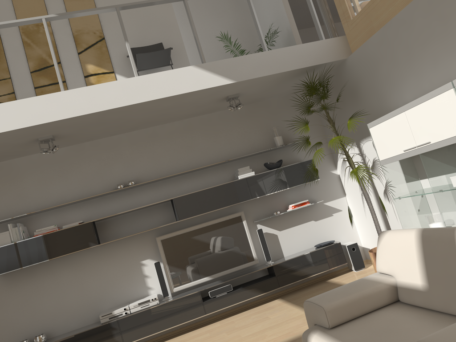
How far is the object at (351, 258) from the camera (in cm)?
553.6
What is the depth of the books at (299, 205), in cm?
555.6
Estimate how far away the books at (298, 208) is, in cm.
554.7
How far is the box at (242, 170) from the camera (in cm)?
544.7
